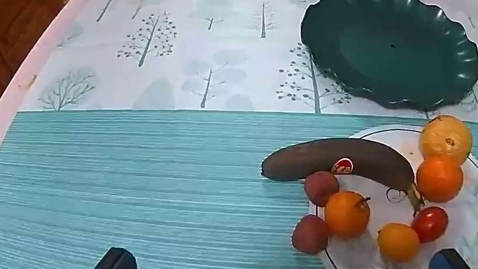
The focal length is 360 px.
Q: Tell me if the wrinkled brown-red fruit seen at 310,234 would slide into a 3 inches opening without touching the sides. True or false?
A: True
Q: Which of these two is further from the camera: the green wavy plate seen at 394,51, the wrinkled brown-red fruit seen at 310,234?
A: The green wavy plate
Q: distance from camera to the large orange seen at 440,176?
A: Around 29.5 centimeters
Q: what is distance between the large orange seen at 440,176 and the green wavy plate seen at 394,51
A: Around 21.0 centimeters
